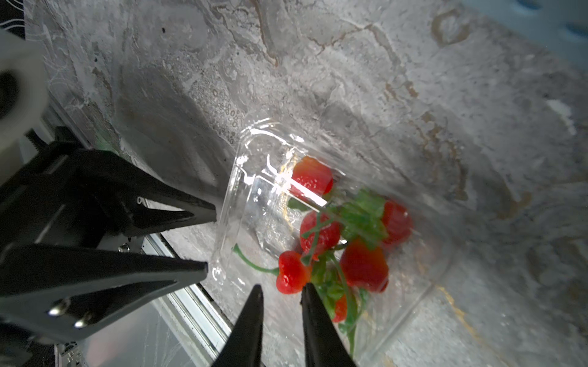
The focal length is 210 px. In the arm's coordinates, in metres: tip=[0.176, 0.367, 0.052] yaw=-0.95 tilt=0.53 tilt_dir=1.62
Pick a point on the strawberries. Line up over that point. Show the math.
Strawberries: pixel (364, 263)
Where the gripper would land: (309, 265)
Gap right in the image: about 0.030 m
Gap up in the image: about 0.009 m
Image right, in the arm's axes = (cos(yaw), sin(yaw)) = (cos(-0.95), sin(-0.95)) = (0.582, -0.813)
Image up, in the arm's axes = (-sin(yaw), cos(yaw)) = (0.813, 0.582)
Move = gap right * image right + gap up * image up = 0.030 * (0.582, -0.813) + 0.009 * (0.813, 0.582) = (0.025, -0.019) m
Target = tip + move = (0.176, 0.367) + (0.025, -0.019) = (0.201, 0.348) m
Distance to move = sqrt(0.025^2 + (-0.019)^2) = 0.031 m
Lined up already (within 0.02 m)? 0.031 >= 0.02, so no
